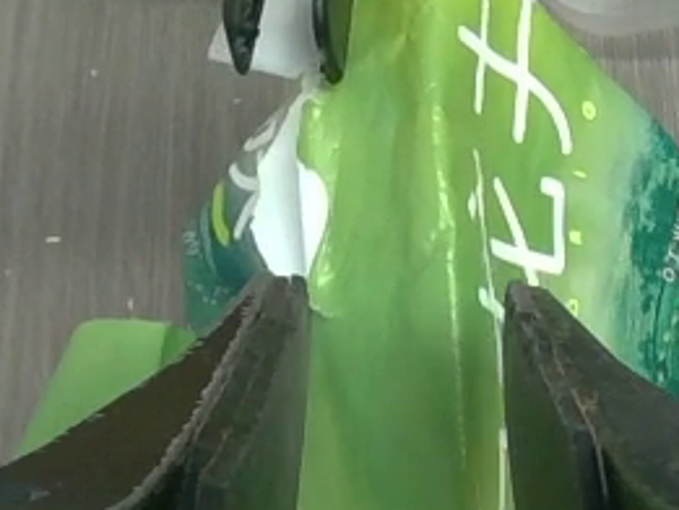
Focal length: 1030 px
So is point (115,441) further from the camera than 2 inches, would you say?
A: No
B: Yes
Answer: B
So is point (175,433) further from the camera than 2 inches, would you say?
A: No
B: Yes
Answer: B
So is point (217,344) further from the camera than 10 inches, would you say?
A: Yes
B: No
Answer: B
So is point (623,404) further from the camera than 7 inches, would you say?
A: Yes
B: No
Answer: B
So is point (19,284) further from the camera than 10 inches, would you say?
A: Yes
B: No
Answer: A
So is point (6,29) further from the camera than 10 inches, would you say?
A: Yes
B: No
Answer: A
